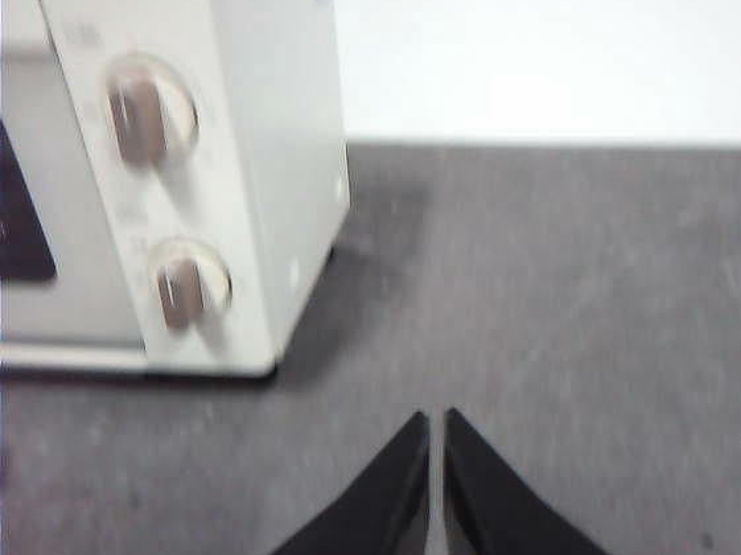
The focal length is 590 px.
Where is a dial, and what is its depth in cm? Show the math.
Pixel: (151, 109)
Edge pixels: (144, 57), (160, 165)
Size in the image = √((160 − 144)² + (165 − 57)²) = 109 px
Physical size ≈ 4.0 cm
Distance from the camera = focal length × physical size ÷ size in the image = 590 × 4.0 ÷ 109 = 21.7 cm
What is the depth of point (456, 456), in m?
0.099
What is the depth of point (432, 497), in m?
0.263
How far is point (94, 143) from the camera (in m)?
0.240
